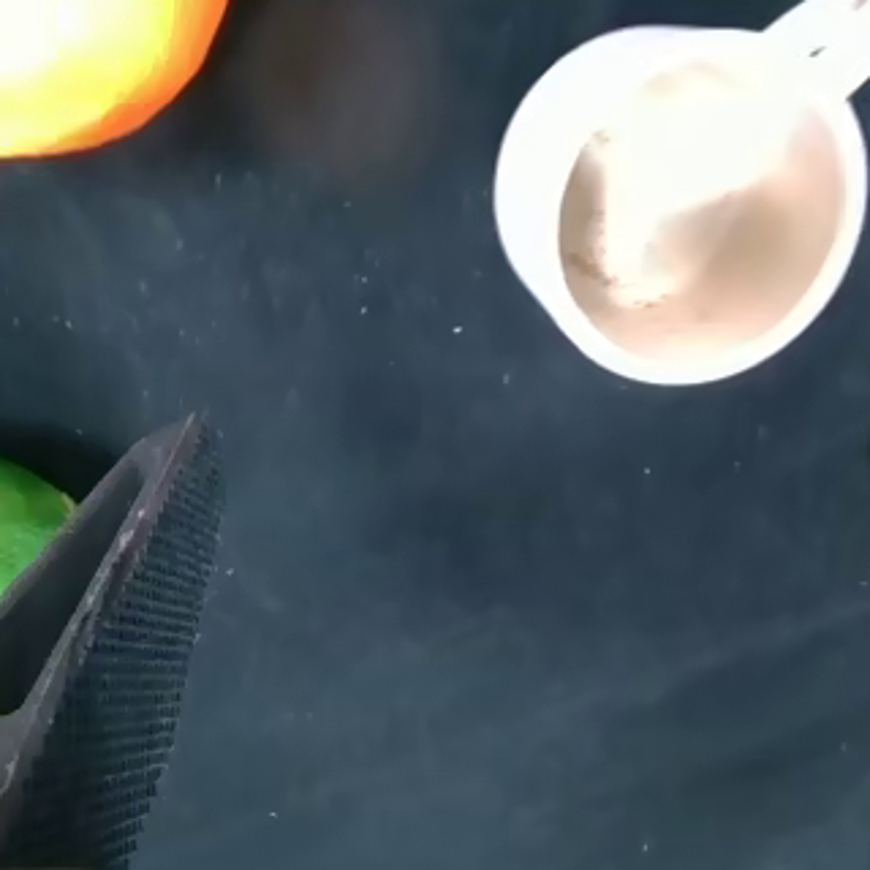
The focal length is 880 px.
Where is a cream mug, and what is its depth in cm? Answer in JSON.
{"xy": [683, 153], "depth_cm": 15.2}
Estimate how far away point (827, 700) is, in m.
0.243
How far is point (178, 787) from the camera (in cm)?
20.8
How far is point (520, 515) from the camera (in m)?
0.196
